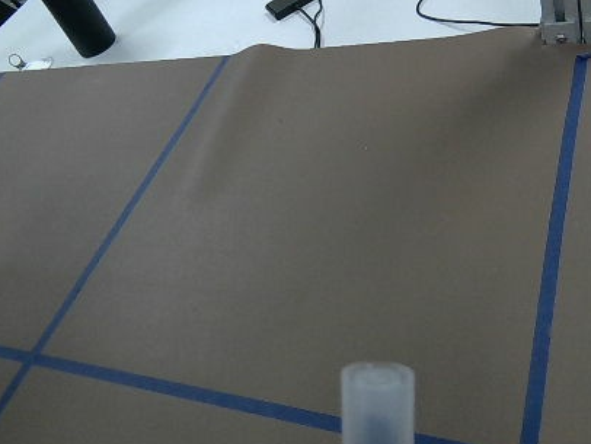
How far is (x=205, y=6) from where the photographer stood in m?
1.14

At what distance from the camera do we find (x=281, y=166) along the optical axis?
0.62 m

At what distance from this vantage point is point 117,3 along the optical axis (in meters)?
1.28

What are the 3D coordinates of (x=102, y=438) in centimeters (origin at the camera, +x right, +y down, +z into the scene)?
(-13.8, 15.5, 50.2)

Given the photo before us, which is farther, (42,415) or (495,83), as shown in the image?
(495,83)

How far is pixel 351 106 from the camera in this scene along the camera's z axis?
643 mm

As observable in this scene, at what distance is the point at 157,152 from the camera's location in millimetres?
714

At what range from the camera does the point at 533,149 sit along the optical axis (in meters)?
0.52

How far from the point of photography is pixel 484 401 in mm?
413

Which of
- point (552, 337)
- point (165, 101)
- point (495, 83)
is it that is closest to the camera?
point (552, 337)

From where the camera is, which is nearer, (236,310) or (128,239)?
(236,310)

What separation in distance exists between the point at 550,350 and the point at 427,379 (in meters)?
0.08

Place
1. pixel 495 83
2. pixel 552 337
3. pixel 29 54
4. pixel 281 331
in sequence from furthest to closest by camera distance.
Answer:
pixel 29 54
pixel 495 83
pixel 281 331
pixel 552 337

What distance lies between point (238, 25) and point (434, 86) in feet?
1.72

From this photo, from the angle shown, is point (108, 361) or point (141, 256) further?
point (141, 256)

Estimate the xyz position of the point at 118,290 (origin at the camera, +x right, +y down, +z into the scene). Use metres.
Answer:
(-0.154, 0.059, 0.597)

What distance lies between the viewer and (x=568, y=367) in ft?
1.33

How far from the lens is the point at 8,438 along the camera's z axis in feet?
1.75

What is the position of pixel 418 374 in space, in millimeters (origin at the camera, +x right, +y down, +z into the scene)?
(80, 99, 440)

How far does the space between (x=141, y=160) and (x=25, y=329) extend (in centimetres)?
20.5

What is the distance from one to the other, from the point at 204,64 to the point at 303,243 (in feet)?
1.11

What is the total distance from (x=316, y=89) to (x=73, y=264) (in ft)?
0.95

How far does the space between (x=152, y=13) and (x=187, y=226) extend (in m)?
0.70
